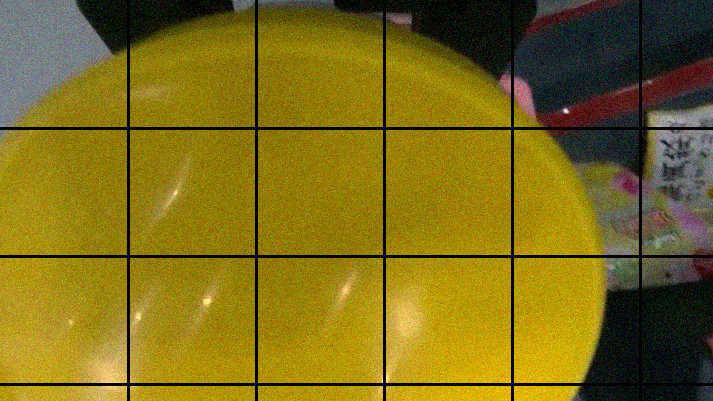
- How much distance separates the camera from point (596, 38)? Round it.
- 92 centimeters
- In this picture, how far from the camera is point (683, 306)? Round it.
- 63 centimeters
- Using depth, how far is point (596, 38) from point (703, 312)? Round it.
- 61 centimeters
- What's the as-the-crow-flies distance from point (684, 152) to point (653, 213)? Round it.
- 14 centimeters
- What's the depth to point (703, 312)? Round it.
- 61 centimeters
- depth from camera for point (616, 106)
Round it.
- 61 centimeters
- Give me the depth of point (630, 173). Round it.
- 59 centimeters
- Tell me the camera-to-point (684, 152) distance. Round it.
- 59 centimeters
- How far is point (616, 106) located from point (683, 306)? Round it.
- 32 centimeters
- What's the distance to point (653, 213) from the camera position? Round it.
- 54 centimeters
